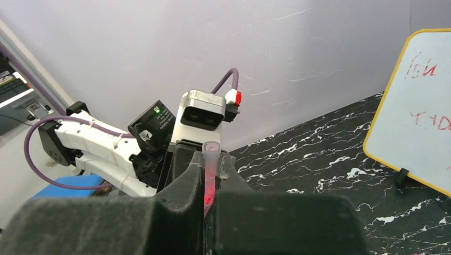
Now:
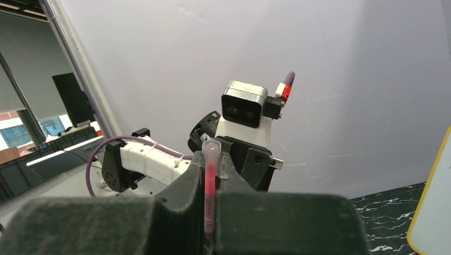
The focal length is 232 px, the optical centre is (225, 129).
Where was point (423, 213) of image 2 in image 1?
[376, 126]
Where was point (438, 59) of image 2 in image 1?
out of view
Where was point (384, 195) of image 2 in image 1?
[341, 111]
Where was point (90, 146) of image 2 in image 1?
[20, 103]
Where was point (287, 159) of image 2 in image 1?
[251, 89]
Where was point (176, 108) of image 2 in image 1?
[118, 44]
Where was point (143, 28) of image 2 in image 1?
out of view
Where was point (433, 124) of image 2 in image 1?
[387, 37]
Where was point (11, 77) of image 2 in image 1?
out of view
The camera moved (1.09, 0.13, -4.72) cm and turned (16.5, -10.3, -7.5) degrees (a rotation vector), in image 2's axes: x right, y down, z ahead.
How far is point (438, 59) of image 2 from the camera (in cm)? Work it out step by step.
Same point in image 1: out of view, so can't triangulate
Depth ≈ 62.4 cm
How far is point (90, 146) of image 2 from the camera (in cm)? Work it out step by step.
Same point in image 1: (20, 103)
Lens distortion: small
Corrected for the turn = (20, 103) rotated by (-16.5, 10.3, 7.5) degrees = (86, 149)
Parallax in x = 86 - 90 = -4 px, too small to triangulate
Depth ≈ 91.8 cm
